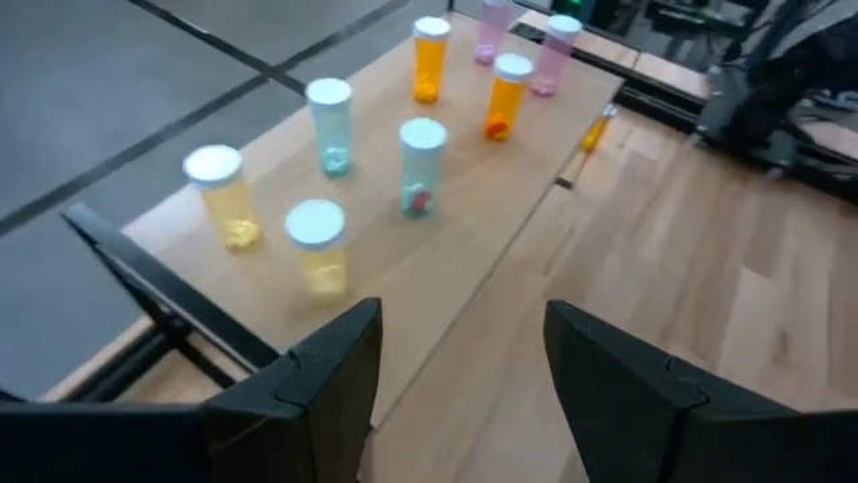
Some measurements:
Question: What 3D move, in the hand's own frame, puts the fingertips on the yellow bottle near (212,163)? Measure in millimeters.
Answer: left: 120 mm, up: 20 mm, forward: 119 mm

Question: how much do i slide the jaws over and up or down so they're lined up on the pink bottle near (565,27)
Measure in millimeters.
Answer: right: 95 mm, up: 101 mm

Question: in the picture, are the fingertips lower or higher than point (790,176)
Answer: lower

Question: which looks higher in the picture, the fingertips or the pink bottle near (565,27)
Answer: the pink bottle near (565,27)

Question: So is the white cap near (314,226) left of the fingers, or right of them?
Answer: left

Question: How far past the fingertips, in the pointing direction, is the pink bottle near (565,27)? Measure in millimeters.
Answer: roughly 286 mm

